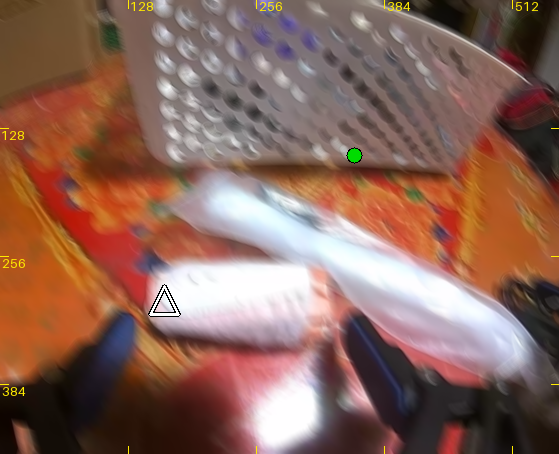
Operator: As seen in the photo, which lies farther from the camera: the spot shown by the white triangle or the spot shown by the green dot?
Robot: the spot shown by the green dot
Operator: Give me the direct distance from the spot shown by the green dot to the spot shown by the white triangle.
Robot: 154 mm
